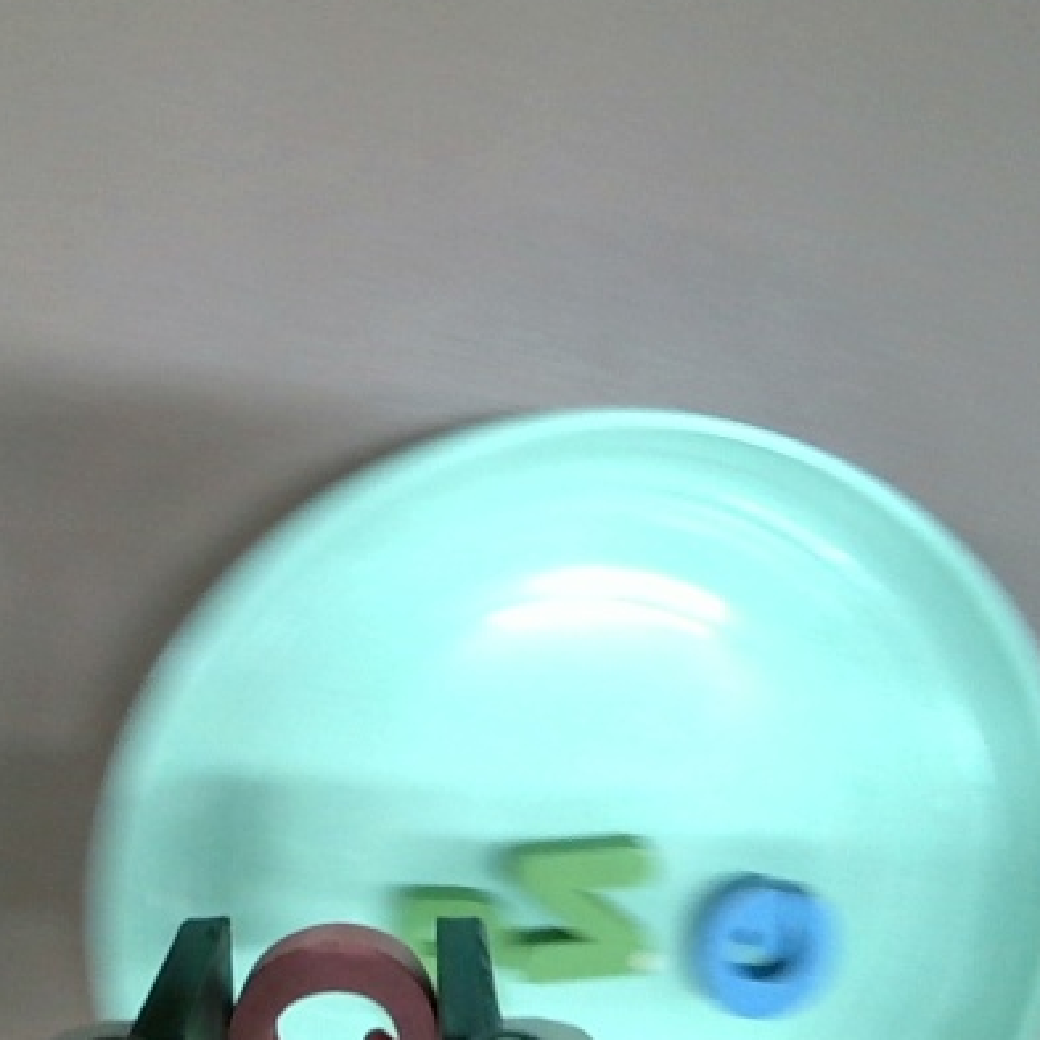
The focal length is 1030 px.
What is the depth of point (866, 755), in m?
0.218
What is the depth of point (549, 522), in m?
0.203
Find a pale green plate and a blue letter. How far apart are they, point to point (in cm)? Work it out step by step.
Pale green plate: at (604, 530), depth ≈ 20.5 cm
Blue letter: at (763, 946), depth ≈ 22.2 cm
Gap across the image ≈ 9.7 cm
Depth gap = 22.2 − 20.5 = 1.7 cm
Straight-line distance = √(gap across the image² + depth gap²) = √(9.7² + 1.7²) = 9.8 cm
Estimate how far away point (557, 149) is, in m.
0.203
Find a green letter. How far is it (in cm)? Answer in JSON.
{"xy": [564, 909], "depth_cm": 21.6}
